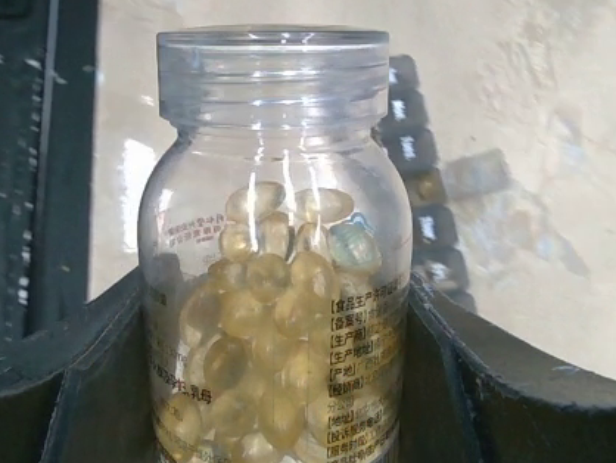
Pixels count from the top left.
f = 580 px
Tell me how much more distant the spot at pixel 526,131 is than the spot at pixel 96,404.
347 mm

The spot at pixel 58,114 is how far from the camera?
408 mm

The spot at pixel 422,322 — depth?
103 mm

Depth to the spot at pixel 551,171, please.
419 mm

Tell me the distance between the spot at pixel 58,114 and the spot at pixel 526,131.
342 mm

So how far is the spot at pixel 397,316 from the spot at pixel 96,404?
51 mm

What distance separates the spot at pixel 137,388 from the camera?
101 mm

